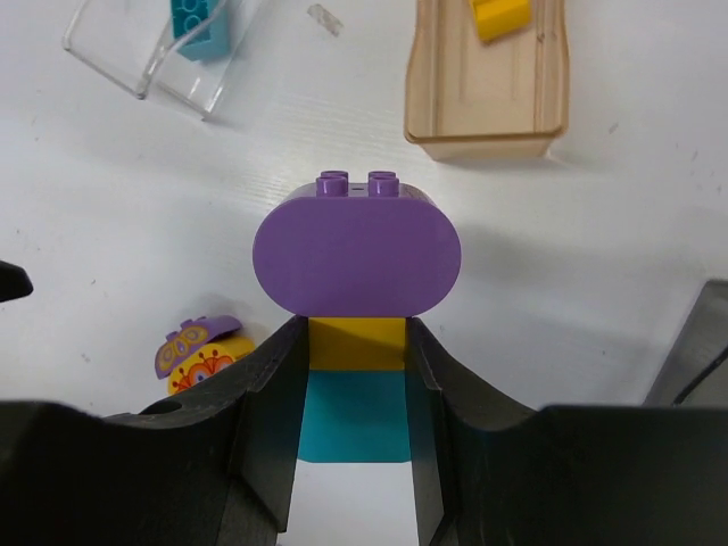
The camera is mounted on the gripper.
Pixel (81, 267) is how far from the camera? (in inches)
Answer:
14.8 in
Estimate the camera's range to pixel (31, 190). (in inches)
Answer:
15.3 in
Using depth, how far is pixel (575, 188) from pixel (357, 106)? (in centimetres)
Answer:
15.2 cm
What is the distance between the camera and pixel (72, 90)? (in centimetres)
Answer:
37.2 cm
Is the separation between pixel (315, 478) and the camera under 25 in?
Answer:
Yep
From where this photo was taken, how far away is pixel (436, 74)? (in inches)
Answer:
11.4 in
